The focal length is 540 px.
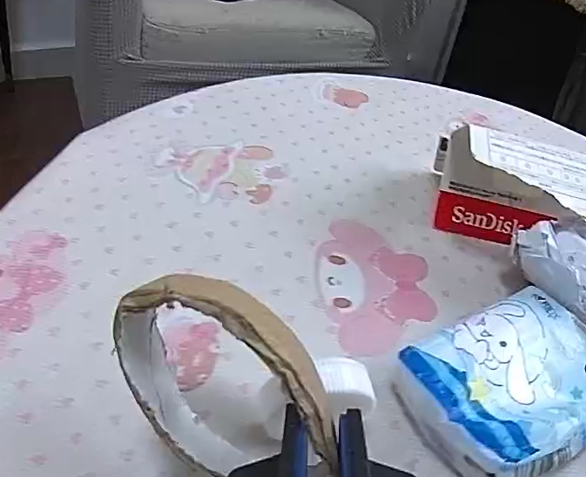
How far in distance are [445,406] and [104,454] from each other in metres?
0.097

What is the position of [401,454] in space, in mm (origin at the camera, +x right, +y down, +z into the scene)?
(32, 63, 146)

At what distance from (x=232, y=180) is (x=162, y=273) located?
0.224 feet

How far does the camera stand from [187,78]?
952mm

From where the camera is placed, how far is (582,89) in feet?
4.990

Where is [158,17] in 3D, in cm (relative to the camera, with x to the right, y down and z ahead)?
(-24.5, -40.3, 89.4)

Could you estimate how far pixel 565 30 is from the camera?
4.679ft

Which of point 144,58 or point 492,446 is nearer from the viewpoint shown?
point 492,446

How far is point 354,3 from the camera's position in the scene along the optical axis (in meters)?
1.101

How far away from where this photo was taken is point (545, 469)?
0.136 m

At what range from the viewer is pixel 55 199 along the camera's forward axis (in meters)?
0.215

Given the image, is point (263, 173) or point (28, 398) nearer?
point (28, 398)

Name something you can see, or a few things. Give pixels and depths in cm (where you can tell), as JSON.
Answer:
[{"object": "pink-print table", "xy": [38, 408], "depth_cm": 14.0}, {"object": "white cap", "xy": [347, 383], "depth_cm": 13.2}, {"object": "brown cardboard tape ring", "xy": [204, 293]}, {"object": "torn red SanDisk box", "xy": [510, 197], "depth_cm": 21.9}]

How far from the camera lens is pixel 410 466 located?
144 mm

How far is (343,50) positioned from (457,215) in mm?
891

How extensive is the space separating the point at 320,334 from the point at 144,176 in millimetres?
113

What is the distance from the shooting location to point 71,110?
1343mm

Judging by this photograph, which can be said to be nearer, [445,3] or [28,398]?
[28,398]
